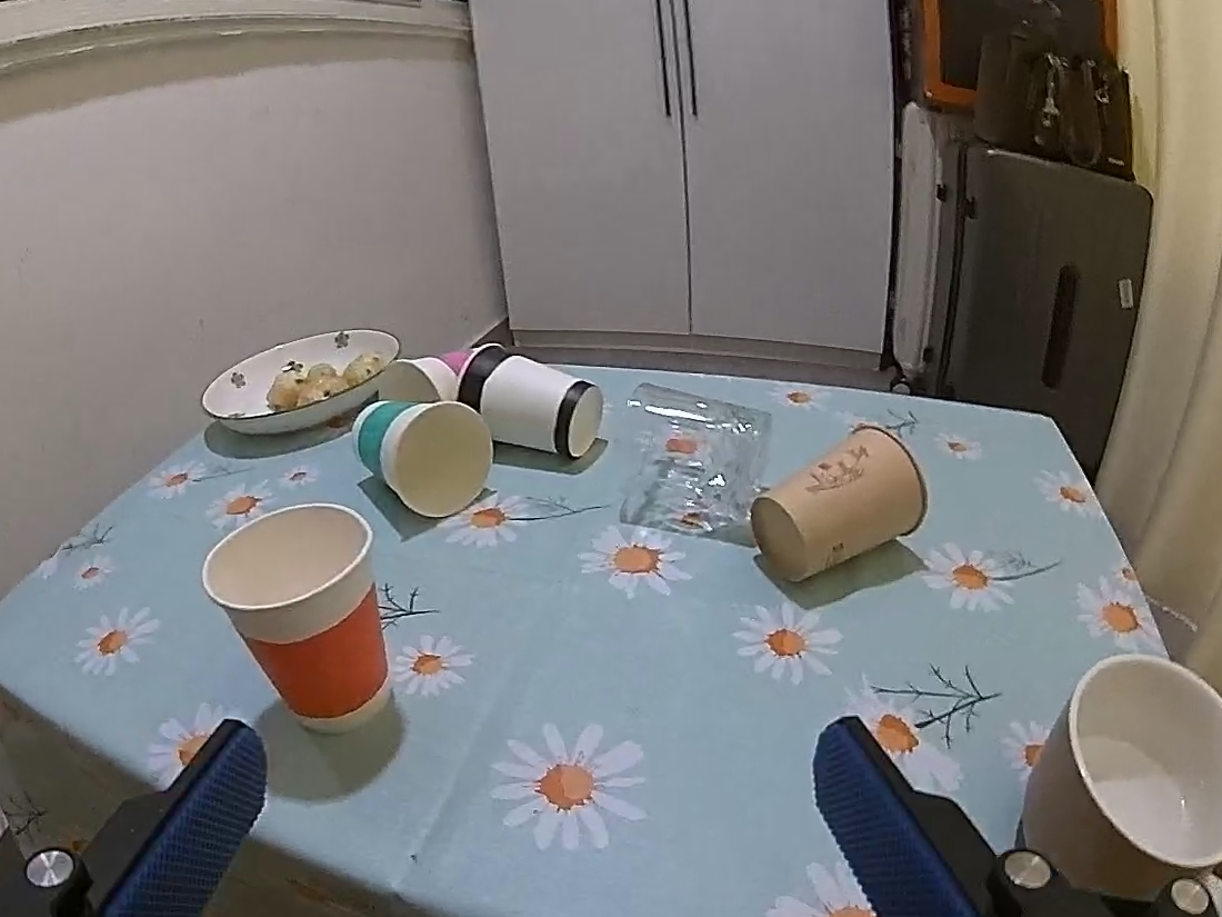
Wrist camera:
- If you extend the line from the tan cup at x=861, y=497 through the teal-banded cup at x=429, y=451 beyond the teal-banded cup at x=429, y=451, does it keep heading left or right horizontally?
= left
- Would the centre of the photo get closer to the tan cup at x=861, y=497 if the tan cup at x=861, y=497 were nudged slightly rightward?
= no
